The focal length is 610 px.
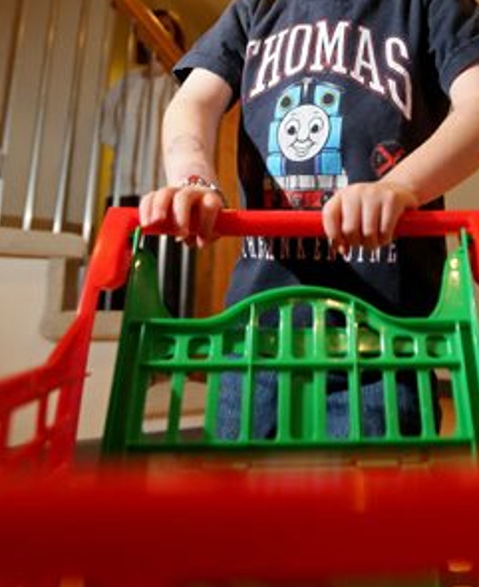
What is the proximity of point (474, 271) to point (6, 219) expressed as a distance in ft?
7.46

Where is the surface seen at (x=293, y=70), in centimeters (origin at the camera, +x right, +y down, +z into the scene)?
(6, -23, 62)

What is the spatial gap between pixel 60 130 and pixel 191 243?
8.48ft

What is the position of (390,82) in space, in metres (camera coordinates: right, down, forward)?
(0.15, -0.21, 0.58)

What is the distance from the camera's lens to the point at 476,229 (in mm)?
459

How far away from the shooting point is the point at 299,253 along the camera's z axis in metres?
0.59

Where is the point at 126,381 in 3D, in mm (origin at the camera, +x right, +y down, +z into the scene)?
(-74, 58, 431)

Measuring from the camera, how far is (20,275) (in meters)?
1.64

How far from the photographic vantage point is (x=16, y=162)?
9.12 feet

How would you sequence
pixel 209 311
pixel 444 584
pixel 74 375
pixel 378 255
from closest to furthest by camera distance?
pixel 444 584 → pixel 74 375 → pixel 378 255 → pixel 209 311

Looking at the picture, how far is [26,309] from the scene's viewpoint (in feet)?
5.40

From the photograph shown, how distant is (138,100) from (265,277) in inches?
82.1

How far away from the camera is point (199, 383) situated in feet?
5.82

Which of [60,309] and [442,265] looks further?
[60,309]

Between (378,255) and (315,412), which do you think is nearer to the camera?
(315,412)

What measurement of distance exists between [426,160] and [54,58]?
8.96 ft

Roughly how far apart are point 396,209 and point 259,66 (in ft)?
1.04

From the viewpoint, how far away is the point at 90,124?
294 centimetres

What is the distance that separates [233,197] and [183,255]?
0.31m

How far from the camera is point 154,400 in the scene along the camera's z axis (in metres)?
1.74

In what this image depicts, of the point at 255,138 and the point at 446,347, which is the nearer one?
the point at 446,347

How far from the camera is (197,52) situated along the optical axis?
70 cm

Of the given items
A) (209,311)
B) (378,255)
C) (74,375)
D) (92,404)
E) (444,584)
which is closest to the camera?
(444,584)
